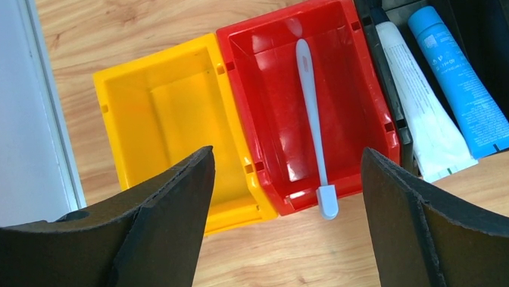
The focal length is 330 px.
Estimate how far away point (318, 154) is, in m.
0.307
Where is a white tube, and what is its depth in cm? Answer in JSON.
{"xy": [441, 150], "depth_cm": 28.8}
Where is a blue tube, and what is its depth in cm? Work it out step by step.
Location: (490, 135)
Edge pixels: (411, 16), (498, 150)
Size in the image = sqrt((498 - 411)^2 + (150 - 16)^2) = 160 px
Actual size: about 14.6 cm
Depth = focal length * actual size / size in the image = 330 * 14.6 / 160 = 30.1 cm
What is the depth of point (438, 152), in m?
0.288
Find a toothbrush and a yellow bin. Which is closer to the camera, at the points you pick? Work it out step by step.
Toothbrush: pixel (327, 196), depth: about 28.1 cm
Yellow bin: pixel (169, 111), depth: about 36.5 cm
Compare the depths: 28.1 < 36.5
Closer: toothbrush
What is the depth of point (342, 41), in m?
0.331
